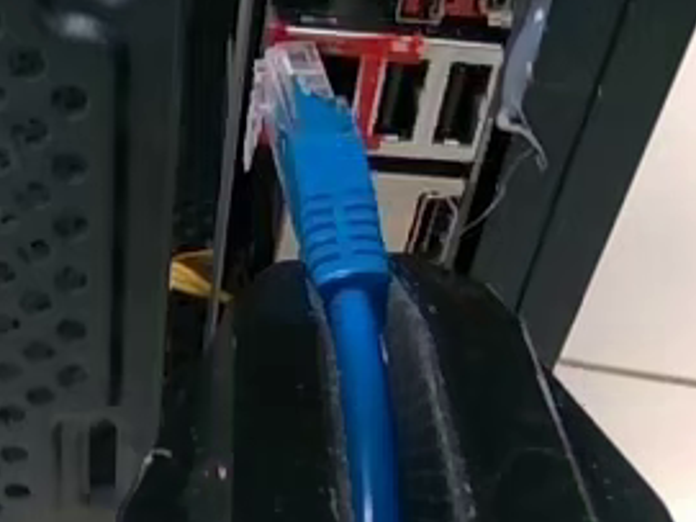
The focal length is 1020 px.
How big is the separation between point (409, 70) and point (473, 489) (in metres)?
0.084

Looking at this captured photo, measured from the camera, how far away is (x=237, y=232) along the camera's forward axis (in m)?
0.155

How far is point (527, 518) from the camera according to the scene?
0.209ft

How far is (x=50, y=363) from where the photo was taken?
16.4 cm

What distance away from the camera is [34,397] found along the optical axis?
170 mm

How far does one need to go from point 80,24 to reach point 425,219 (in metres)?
0.059

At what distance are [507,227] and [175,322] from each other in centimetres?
5.5

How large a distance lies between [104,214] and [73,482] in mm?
63

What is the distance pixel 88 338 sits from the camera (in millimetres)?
162

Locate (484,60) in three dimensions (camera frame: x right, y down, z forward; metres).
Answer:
(0.018, -0.027, 0.138)

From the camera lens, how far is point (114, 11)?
0.414ft

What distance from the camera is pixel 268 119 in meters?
0.129

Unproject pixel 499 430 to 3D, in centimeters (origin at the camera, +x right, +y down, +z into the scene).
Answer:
(1.0, 1.1, 6.9)

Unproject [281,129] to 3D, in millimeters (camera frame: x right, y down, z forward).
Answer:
(-8, -15, 116)

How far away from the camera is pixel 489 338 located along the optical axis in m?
0.077

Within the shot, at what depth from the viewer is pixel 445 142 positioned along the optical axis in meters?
0.147

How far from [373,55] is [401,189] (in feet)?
0.076
